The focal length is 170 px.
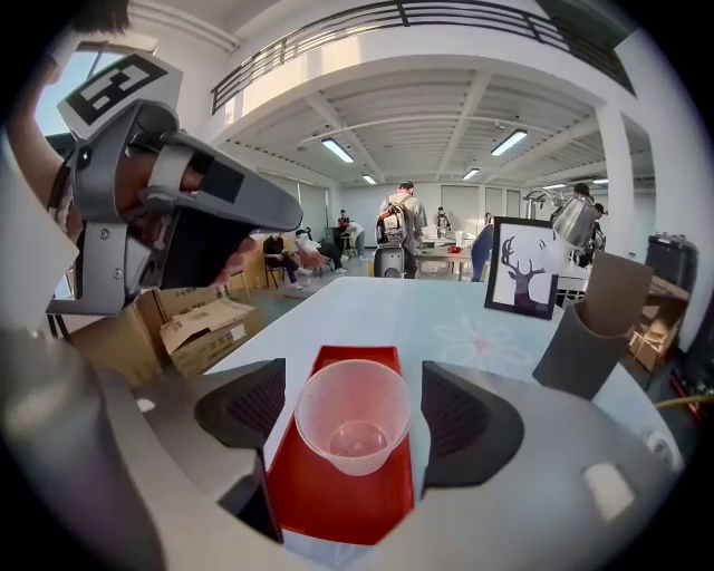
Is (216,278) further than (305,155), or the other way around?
(305,155)

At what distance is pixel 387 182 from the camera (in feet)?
15.248

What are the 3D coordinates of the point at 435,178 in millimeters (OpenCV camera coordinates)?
(2360, -2988, 4245)

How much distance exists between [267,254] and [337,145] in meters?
2.271

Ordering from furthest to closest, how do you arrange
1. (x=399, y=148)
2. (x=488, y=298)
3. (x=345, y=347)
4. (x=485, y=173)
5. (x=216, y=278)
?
(x=485, y=173)
(x=399, y=148)
(x=488, y=298)
(x=345, y=347)
(x=216, y=278)

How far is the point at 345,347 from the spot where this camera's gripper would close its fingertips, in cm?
11.7

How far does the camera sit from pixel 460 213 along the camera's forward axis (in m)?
4.266

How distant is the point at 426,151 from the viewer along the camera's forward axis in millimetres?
3099

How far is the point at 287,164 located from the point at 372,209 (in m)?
2.619

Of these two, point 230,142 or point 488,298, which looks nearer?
point 488,298

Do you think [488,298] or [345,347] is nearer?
[345,347]

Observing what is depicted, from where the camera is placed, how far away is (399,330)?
27.1cm

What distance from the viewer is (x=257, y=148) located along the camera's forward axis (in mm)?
2592

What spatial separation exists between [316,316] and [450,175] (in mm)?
5694

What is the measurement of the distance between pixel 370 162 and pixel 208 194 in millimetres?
4682

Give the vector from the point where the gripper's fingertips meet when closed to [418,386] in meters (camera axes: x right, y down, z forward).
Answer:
(0.079, 0.067, 0.059)

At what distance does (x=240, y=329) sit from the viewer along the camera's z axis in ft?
3.930

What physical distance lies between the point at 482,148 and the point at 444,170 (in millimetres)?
1436

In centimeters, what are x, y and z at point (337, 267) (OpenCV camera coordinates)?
(-40.9, -31.5, 386.5)

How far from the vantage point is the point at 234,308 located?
1316mm

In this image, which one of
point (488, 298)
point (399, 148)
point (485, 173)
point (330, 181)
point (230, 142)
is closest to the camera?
point (488, 298)

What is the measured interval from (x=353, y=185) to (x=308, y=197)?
141.0cm

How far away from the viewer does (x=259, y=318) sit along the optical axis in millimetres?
1352

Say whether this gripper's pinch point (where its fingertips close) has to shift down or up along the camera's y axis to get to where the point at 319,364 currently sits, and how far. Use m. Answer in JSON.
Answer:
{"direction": "down", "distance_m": 0.054}

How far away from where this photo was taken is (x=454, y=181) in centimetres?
409.2

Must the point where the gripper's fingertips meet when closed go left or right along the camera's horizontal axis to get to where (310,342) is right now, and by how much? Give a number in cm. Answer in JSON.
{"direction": "left", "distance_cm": 6.4}

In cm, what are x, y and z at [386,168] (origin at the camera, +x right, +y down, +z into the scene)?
(93.2, -332.4, 444.2)
